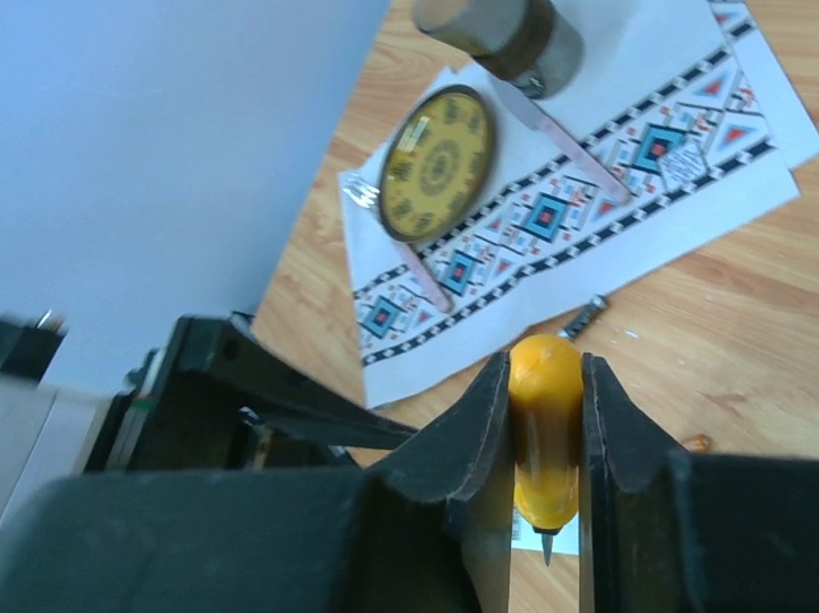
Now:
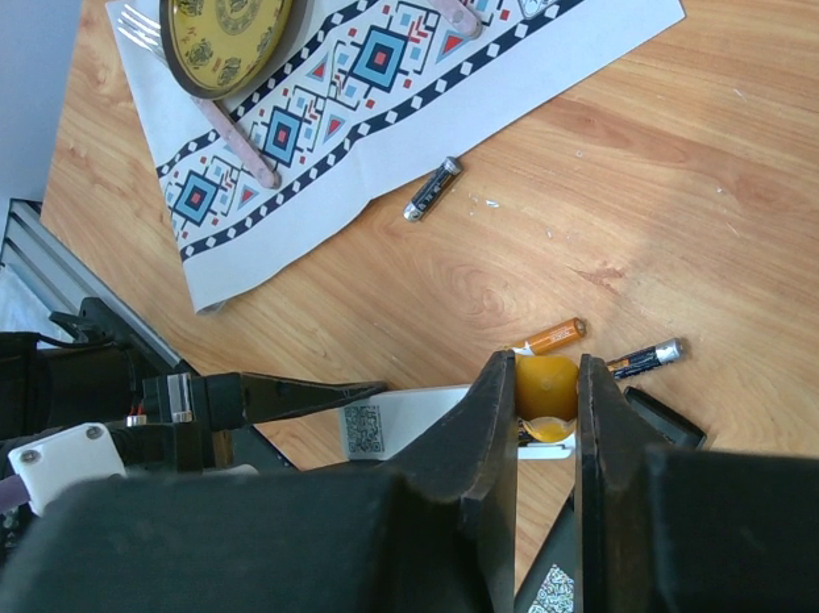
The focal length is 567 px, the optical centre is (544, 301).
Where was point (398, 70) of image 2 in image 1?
[559, 226]
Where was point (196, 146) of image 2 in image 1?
[388, 277]
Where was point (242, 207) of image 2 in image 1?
[418, 326]
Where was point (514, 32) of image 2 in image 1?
[657, 202]
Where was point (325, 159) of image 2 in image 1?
[493, 292]
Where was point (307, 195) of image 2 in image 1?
[474, 319]
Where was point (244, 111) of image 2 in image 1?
[429, 252]
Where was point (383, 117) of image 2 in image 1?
[544, 261]
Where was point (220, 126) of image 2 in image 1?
[410, 263]
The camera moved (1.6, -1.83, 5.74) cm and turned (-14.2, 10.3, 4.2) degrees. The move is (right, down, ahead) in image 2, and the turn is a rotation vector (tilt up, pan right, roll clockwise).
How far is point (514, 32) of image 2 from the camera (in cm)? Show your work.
Same point in image 1: (657, 202)
Lens distortion: small
With the camera's turn undone = (657, 202) rotated by (14.2, -10.3, -4.2) degrees = (545, 46)
Shift in x = 545 - 514 = 31 px
Pixels from centre = 545 - 544 = 1 px
Depth = (focal length * move right - pixels from centre * move ahead) / shift = (567 * 1.6 - 1 * 5.74) / 31 = (907.2 - 5.74) / 31 = 901.46 / 31 = 29.1 cm
